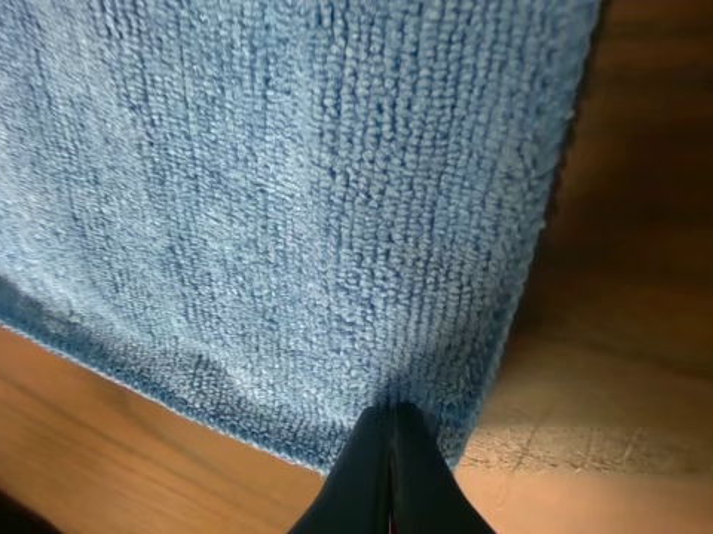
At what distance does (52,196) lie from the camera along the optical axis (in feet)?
0.369

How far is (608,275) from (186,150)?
0.072 meters

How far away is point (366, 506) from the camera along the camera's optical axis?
0.192 ft

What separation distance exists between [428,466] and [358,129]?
0.160ft

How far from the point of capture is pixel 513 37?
0.179ft

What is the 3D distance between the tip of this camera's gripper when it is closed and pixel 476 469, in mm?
20

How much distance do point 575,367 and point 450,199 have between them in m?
0.033

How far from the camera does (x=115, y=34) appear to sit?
0.082 m

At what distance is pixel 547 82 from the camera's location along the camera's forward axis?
55 millimetres

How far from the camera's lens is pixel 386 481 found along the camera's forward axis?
7.3cm

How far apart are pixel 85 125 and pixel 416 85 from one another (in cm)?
7.0

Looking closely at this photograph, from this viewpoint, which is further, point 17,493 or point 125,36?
point 17,493

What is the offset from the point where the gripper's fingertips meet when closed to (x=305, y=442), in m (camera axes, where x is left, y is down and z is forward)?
(0.017, 0.007, 0.020)

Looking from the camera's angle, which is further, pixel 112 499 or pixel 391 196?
pixel 112 499

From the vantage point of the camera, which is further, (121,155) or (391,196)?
(121,155)

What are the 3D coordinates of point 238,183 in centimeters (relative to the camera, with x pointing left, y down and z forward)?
(2.0, -1.5, 8.6)

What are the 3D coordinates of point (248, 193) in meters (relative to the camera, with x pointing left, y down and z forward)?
(0.019, -0.013, 0.085)

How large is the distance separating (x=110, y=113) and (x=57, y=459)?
0.200 meters

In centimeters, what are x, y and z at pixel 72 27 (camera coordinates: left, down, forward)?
(4.9, -4.1, 8.5)

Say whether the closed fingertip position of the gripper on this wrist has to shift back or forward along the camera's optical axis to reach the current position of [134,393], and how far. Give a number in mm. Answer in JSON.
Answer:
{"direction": "forward", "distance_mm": 59}

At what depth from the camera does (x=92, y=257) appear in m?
0.117

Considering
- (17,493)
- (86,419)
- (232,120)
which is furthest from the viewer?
(17,493)

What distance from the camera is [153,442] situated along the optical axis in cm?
16.5

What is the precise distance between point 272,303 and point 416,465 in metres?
0.044

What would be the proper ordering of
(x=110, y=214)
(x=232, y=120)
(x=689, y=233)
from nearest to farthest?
(x=689, y=233) → (x=232, y=120) → (x=110, y=214)

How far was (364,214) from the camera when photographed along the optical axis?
0.076m

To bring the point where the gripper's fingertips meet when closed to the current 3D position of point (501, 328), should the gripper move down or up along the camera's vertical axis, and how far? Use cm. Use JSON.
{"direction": "up", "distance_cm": 2.5}
